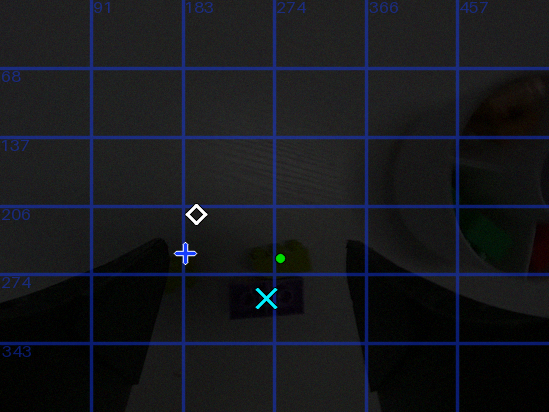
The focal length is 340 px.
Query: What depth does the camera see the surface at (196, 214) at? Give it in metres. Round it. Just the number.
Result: 0.29
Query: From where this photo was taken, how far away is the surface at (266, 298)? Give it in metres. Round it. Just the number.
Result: 0.28
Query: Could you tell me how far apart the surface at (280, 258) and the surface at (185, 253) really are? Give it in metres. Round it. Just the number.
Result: 0.08
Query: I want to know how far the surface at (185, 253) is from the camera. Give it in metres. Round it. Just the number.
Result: 0.29
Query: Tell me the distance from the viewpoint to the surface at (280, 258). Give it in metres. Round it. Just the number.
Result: 0.27
